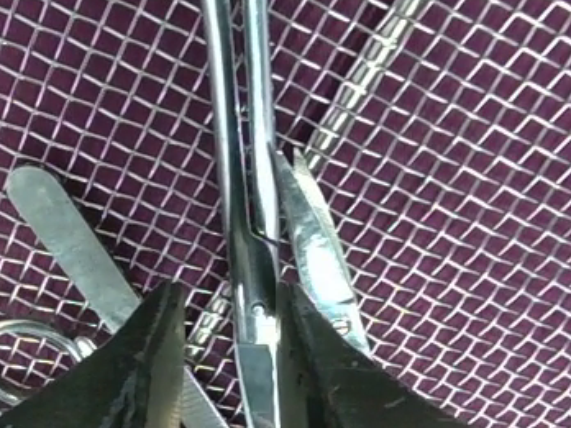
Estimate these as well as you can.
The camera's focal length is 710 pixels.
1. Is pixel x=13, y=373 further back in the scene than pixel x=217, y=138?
yes
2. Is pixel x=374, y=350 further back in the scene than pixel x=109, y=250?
yes
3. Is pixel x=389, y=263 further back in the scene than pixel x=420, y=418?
yes
